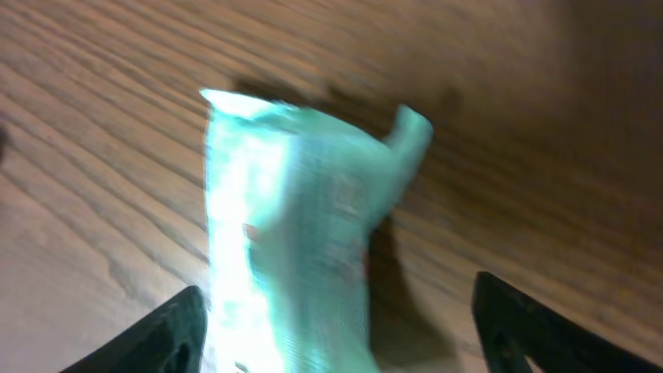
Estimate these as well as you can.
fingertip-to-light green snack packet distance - 1.6 inches
